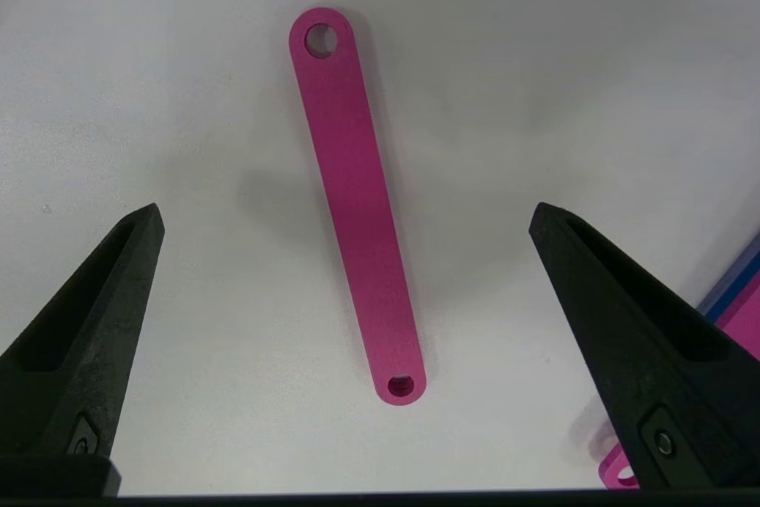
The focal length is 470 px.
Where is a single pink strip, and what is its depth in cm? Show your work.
Location: (357, 203)
Edge pixels: (313, 8), (411, 402)
Size in pixels = √((411 − 313)² + (402 − 8)²) = 406 px
True size ≈ 12.6 cm
Depth = focal length × true size / size in pixels = 470 × 12.6 / 406 = 14.6 cm
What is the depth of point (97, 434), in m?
0.082
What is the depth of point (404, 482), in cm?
18.1
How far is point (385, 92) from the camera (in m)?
0.137
